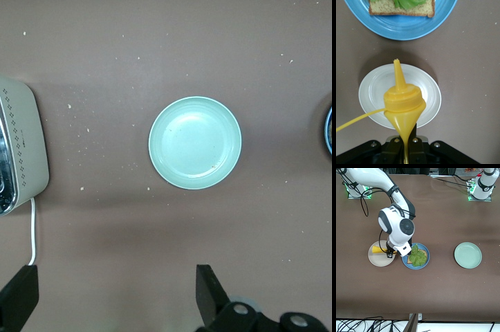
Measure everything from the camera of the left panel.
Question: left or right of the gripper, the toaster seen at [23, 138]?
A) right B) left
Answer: B)

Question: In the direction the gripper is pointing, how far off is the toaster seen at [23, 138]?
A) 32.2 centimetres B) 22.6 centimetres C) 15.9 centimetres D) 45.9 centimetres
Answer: A)

